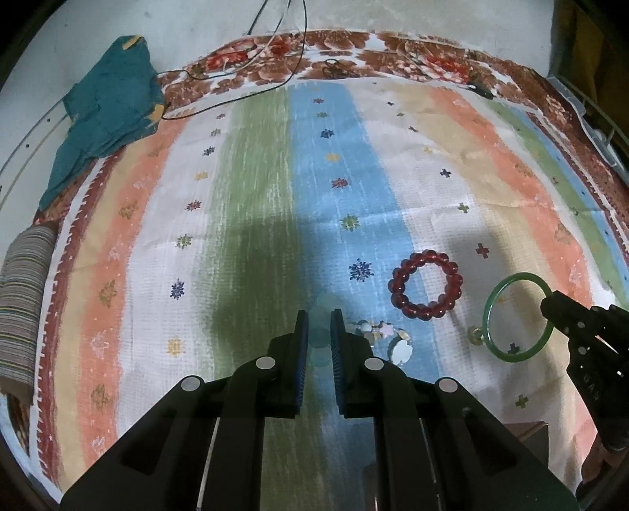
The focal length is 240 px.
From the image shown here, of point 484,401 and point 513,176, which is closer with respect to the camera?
point 484,401

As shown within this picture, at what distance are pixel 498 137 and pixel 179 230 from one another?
1.882 ft

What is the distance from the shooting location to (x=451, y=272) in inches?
8.50

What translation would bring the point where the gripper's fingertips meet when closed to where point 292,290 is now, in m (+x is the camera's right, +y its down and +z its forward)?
(-0.024, -0.006, 0.090)

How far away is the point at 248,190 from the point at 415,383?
27.7 cm

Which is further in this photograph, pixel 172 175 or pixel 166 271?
pixel 172 175

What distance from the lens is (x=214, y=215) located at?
26.7 cm

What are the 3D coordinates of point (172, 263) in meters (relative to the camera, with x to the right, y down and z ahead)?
(-0.164, 0.005, 0.235)

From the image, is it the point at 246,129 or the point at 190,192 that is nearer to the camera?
the point at 190,192

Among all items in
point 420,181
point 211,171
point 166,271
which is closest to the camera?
point 166,271

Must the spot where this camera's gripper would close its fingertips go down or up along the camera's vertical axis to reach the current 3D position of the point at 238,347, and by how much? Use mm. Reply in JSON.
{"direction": "down", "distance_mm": 42}

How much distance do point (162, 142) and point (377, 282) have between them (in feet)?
1.563

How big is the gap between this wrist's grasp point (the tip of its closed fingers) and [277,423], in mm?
106

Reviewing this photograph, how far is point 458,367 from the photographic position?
0.574 ft

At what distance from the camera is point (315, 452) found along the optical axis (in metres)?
0.147

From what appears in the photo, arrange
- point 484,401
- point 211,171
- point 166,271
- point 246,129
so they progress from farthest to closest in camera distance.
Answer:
1. point 246,129
2. point 211,171
3. point 166,271
4. point 484,401

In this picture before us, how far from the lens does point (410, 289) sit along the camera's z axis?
0.699 feet

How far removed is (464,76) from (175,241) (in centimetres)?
83.8

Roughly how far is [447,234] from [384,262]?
3.29 inches

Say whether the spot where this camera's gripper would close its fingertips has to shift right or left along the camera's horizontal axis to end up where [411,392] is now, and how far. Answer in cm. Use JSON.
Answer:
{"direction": "right", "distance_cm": 2.8}

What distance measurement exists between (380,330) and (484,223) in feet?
0.605

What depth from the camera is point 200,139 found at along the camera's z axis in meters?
0.353

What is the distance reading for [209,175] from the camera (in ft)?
0.994

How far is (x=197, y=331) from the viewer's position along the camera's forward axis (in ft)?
0.655

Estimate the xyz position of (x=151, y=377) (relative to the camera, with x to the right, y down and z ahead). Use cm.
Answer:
(-16.5, 11.6, 17.6)

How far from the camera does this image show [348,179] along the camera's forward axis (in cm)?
28.3

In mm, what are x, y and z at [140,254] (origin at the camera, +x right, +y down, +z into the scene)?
(-223, -6, 244)
